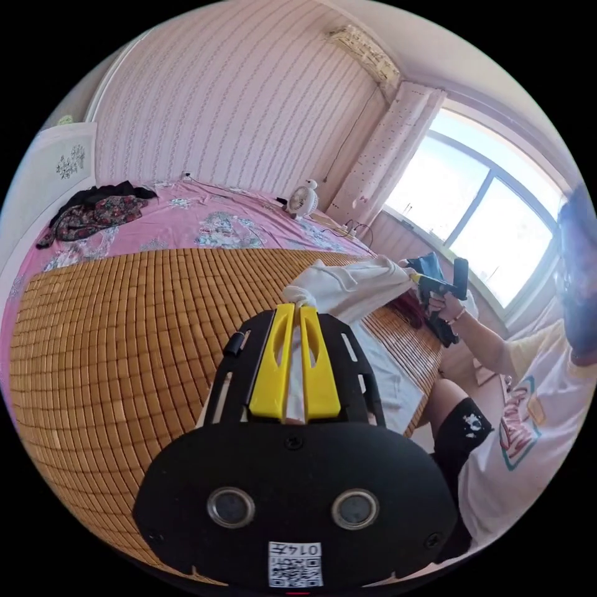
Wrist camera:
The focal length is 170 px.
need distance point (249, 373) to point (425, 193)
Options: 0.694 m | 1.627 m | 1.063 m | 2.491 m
2.491 m

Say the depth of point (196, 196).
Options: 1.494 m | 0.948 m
0.948 m

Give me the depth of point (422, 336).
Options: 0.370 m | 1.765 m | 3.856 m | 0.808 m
0.808 m

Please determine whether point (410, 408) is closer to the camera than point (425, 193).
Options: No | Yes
Yes

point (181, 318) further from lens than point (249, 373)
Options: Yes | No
Yes

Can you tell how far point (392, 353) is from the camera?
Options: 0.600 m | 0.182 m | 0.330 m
0.600 m

